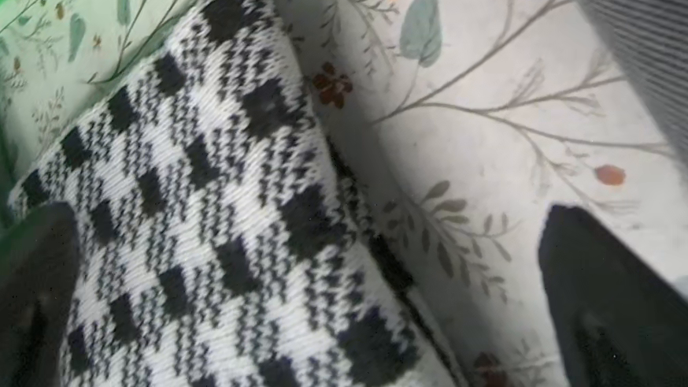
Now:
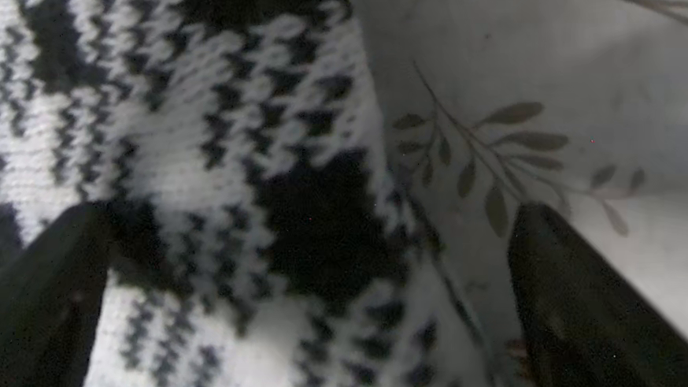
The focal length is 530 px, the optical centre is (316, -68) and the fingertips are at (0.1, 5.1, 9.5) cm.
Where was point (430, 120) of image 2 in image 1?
[399, 203]
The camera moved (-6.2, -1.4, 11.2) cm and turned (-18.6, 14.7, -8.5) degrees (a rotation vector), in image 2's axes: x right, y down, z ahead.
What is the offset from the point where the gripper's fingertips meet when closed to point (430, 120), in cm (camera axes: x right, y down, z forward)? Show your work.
Same point in image 1: (399, 203)
Lens distortion: small
Corrected for the turn = (399, 203) rotated by (18.6, -14.7, 8.5) degrees = (235, 10)
Disparity in x = 235 - 430 = -195 px
Pixels from centre = 235 - 316 = -81 px
Depth = (focal length * move right - pixels from centre * move ahead) / disparity = (530 * (-6.2) - (-81) * 11.2) / (-195) = (-3286 - (-907.2)) / (-195) = -2378.8 / (-195) = 12.2 cm
Right of the camera ~ 2.6 cm
Down from the camera ~ 4.0 cm
From the fingertips = (right, down, depth) - fingertips = (2.6, 4.0, 12.2) - (0.1, 5.1, 9.5) = (2.5, -1.1, 2.7) cm
Between the fingers? no
